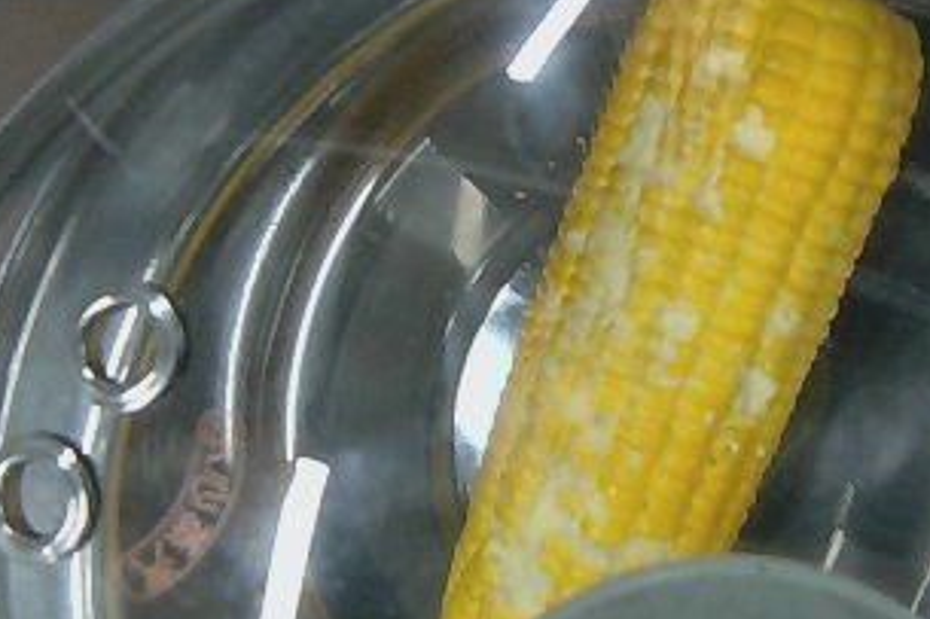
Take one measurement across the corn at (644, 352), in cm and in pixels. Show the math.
Real size ≈ 4.7 cm
Opposite edges: (531, 310), (791, 408)
Apparent size = sqrt((791 - 531)^2 + (408 - 310)^2) = 278 px
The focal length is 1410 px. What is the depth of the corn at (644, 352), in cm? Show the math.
Distance = focal length * real size / apparent size = 1410 * 4.7 / 278 = 23.8 cm
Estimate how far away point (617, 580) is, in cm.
15.7
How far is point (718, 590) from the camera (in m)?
0.15
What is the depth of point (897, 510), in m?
0.29
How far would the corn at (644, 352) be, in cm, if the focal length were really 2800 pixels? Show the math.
Distance = focal length * real size / apparent size = 2800 * 4.7 / 278 = 47.3 cm
